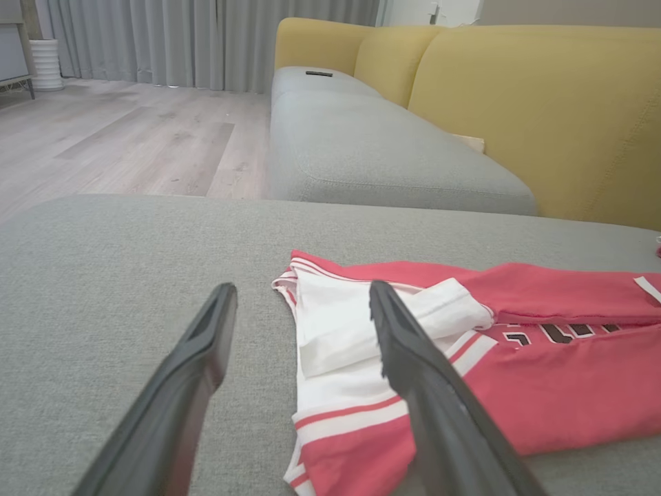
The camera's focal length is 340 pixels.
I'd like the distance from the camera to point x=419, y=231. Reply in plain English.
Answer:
The range from the camera to point x=419, y=231 is 0.411 metres.
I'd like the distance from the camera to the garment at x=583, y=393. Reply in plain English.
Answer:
The range from the camera to the garment at x=583, y=393 is 0.216 metres.
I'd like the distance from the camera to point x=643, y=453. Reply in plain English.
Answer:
The range from the camera to point x=643, y=453 is 0.210 metres.
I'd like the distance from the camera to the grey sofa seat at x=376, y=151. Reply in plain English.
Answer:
The range from the camera to the grey sofa seat at x=376, y=151 is 0.760 metres.
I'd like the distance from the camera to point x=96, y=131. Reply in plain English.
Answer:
The range from the camera to point x=96, y=131 is 1.760 metres.
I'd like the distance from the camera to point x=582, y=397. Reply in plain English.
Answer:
The range from the camera to point x=582, y=397 is 0.213 metres.
